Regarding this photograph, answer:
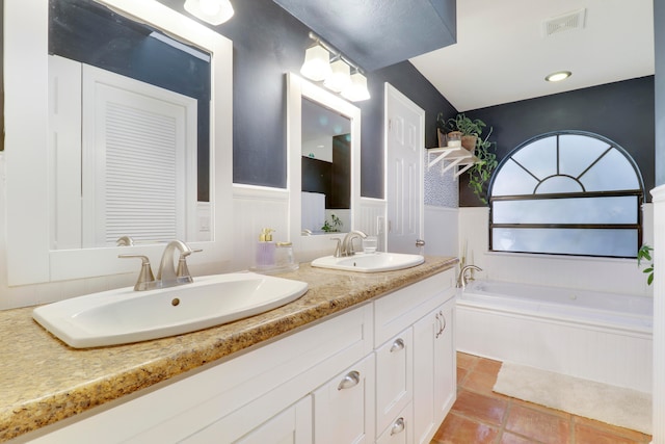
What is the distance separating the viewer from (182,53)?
3.73 ft

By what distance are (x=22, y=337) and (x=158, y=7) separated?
1.05 m

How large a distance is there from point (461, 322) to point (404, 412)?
66.2 inches

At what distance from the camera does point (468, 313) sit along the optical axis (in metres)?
2.69

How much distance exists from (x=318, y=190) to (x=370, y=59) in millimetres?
899

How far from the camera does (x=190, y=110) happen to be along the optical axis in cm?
116

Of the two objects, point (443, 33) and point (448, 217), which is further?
point (448, 217)

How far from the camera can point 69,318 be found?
2.04 ft

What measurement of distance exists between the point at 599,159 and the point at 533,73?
118 cm

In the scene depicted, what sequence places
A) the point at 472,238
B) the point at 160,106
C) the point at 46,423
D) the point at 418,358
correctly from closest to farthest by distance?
the point at 46,423
the point at 160,106
the point at 418,358
the point at 472,238

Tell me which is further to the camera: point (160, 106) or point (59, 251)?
point (160, 106)

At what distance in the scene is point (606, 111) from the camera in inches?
121

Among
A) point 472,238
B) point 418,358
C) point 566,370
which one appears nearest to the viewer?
point 418,358

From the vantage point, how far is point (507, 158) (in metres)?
3.62

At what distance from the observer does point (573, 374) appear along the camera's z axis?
225 cm

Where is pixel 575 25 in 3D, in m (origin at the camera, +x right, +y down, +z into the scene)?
(1.65, -1.34, 2.12)

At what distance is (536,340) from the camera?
2400 mm

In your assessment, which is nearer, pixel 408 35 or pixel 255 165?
pixel 255 165

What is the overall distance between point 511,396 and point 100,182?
2.48 metres

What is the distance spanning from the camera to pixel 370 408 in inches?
41.1

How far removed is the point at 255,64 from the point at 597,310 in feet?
9.53

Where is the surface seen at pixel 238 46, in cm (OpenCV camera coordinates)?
(-40, -74, 132)

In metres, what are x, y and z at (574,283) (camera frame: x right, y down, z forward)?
(2.49, 0.63, 3.21)
